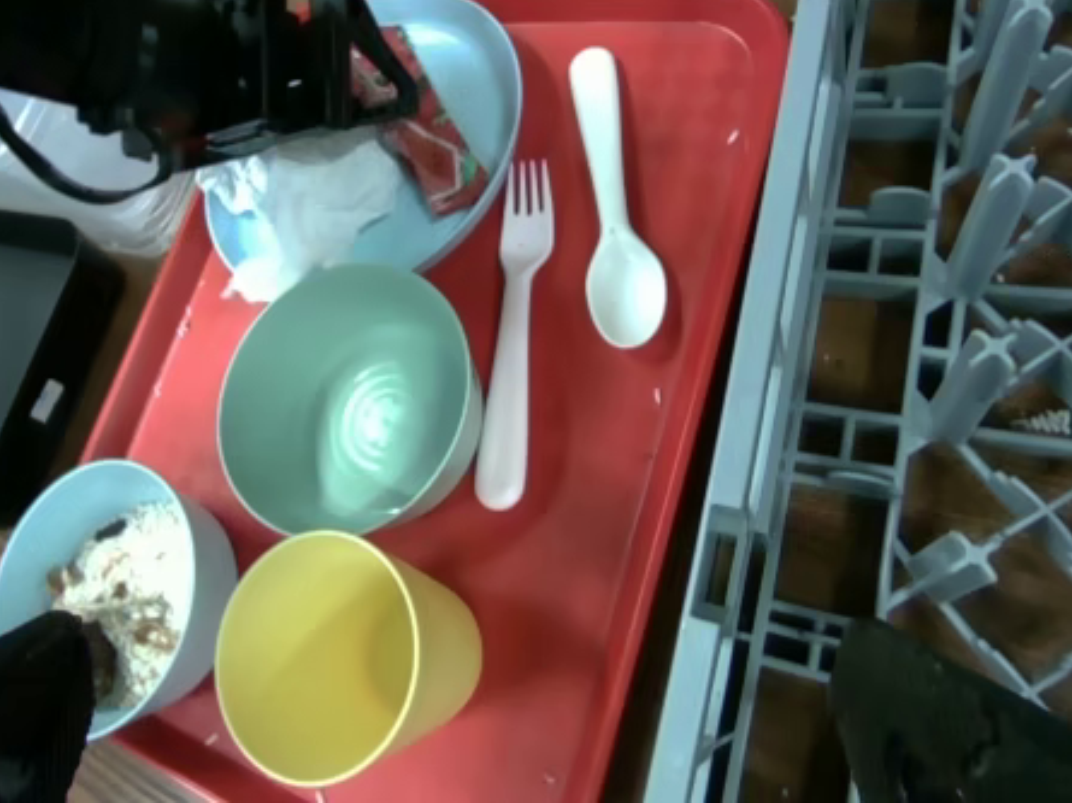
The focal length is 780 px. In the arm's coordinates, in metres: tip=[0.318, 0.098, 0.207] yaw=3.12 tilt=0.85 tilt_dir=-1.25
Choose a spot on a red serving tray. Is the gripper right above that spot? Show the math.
Red serving tray: pixel (552, 563)
Going straight down, the gripper lands at: (673, 659)
Gap right in the image ≈ -0.046 m
Gap up in the image ≈ 0.036 m
Image right, in the arm's axes = (cos(yaw), sin(yaw)) = (cos(3.12), sin(3.12)) = (-1.000, 0.022)
Image up, in the arm's axes = (-sin(yaw), cos(yaw)) = (-0.022, -1.000)
Move = gap right * image right + gap up * image up = -0.046 * (-1.000, 0.022) + 0.036 * (-0.022, -1.000) = (0.045, -0.037) m
Goal = tip + move = (0.318, 0.098) + (0.045, -0.037) = (0.363, 0.061) m
Length of the move = sqrt(0.045^2 + (-0.037)^2) = 0.058 m
Lined up (within 0.02 m)? 0.058 >= 0.02, so no
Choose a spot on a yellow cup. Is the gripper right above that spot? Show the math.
Yellow cup: pixel (350, 637)
Going straight down, the gripper lands at: (673, 659)
Gap right in the image ≈ -0.123 m
Gap up in the image ≈ 0.006 m
Image right, in the arm's axes = (cos(yaw), sin(yaw)) = (cos(3.12), sin(3.12)) = (-1.000, 0.022)
Image up, in the arm's axes = (-sin(yaw), cos(yaw)) = (-0.022, -1.000)
Move = gap right * image right + gap up * image up = -0.123 * (-1.000, 0.022) + 0.006 * (-0.022, -1.000) = (0.123, -0.009) m
Goal = tip + move = (0.318, 0.098) + (0.123, -0.009) = (0.441, 0.089) m
Length of the move = sqrt(0.123^2 + (-0.009)^2) = 0.123 m
Lined up (within 0.02 m)? 0.123 >= 0.02, so no
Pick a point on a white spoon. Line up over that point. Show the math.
White spoon: pixel (627, 283)
Going straight down, the gripper lands at: (673, 659)
Gap right in the image ≈ -0.007 m
Gap up in the image ≈ 0.150 m
Image right, in the arm's axes = (cos(yaw), sin(yaw)) = (cos(3.12), sin(3.12)) = (-1.000, 0.022)
Image up, in the arm's axes = (-sin(yaw), cos(yaw)) = (-0.022, -1.000)
Move = gap right * image right + gap up * image up = -0.007 * (-1.000, 0.022) + 0.150 * (-0.022, -1.000) = (0.004, -0.150) m
Goal = tip + move = (0.318, 0.098) + (0.004, -0.150) = (0.322, -0.052) m
Length of the move = sqrt(0.004^2 + (-0.150)^2) = 0.150 m
Lined up before the move (within 0.02 m)? 0.150 >= 0.02, so no
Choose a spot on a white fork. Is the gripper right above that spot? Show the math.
White fork: pixel (531, 203)
Going straight down, the gripper lands at: (673, 659)
Gap right in the image ≈ -0.049 m
Gap up in the image ≈ 0.200 m
Image right, in the arm's axes = (cos(yaw), sin(yaw)) = (cos(3.12), sin(3.12)) = (-1.000, 0.022)
Image up, in the arm's axes = (-sin(yaw), cos(yaw)) = (-0.022, -1.000)
Move = gap right * image right + gap up * image up = -0.049 * (-1.000, 0.022) + 0.200 * (-0.022, -1.000) = (0.045, -0.201) m
Goal = tip + move = (0.318, 0.098) + (0.045, -0.201) = (0.363, -0.103) m
Length of the move = sqrt(0.045^2 + (-0.201)^2) = 0.206 m
Lined up (within 0.02 m)? 0.206 >= 0.02, so no
